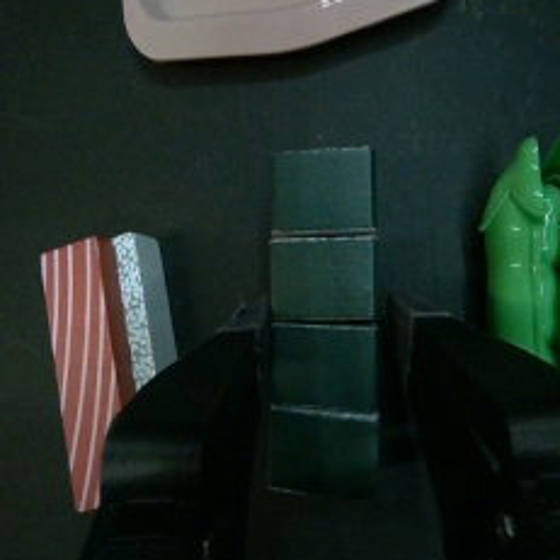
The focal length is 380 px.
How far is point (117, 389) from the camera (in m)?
0.136
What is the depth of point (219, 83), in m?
0.169
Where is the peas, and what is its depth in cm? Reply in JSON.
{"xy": [541, 238], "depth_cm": 12.9}
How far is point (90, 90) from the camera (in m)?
0.177
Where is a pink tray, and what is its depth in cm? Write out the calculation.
Pixel: (287, 6)
Edge pixels: (124, 9), (410, 9)
Span in the image = 410 − 124 = 286 px
Real span ≈ 12.4 cm
Depth = focal length × real span / span in the image = 380 × 12.4 / 286 = 16.5 cm
